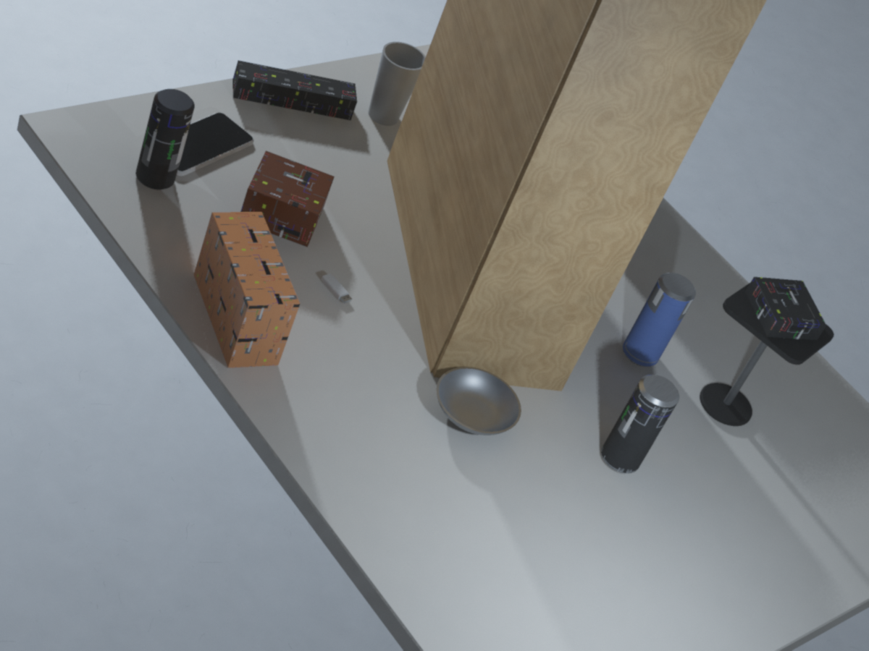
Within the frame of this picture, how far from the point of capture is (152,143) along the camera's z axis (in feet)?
7.05

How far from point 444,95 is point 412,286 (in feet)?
0.84

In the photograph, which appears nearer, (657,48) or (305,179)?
(657,48)

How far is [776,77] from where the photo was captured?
4683 millimetres

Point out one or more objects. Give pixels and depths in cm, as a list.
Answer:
- can (659,319): 219.0 cm

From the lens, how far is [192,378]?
3.15m

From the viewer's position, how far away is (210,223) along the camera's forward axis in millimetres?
2043

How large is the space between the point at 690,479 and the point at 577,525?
0.659 feet

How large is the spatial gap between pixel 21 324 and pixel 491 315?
53.66 inches

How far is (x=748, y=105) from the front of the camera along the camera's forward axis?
14.829ft

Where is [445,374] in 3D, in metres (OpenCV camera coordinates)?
(0.013, 0.061, 2.079)

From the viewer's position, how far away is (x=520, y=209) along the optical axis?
1.93m

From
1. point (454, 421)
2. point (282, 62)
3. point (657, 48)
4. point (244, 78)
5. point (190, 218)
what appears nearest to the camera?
point (657, 48)

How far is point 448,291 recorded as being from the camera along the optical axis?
2082 mm

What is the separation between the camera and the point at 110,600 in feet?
8.98

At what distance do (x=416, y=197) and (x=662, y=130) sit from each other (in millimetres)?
476

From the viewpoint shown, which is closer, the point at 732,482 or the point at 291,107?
the point at 732,482

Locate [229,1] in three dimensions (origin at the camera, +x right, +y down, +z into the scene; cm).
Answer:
(-50.5, -80.1, 410.4)
